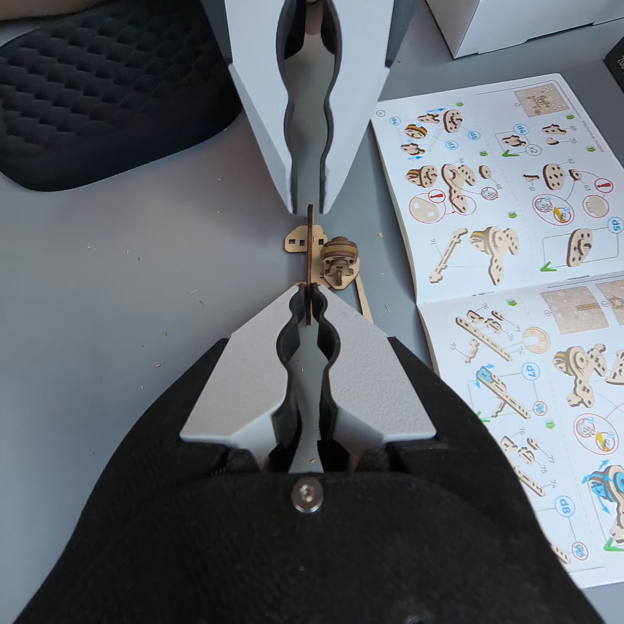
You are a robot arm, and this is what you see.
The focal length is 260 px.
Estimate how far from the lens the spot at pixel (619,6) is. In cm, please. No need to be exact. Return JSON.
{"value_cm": 19}
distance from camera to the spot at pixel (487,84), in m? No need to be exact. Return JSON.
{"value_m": 0.19}
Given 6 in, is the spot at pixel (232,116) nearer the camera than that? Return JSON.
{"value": false}
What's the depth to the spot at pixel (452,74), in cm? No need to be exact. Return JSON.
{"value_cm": 20}
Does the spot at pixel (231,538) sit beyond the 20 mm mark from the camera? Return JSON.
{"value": true}
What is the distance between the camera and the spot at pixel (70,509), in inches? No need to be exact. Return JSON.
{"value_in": 6}
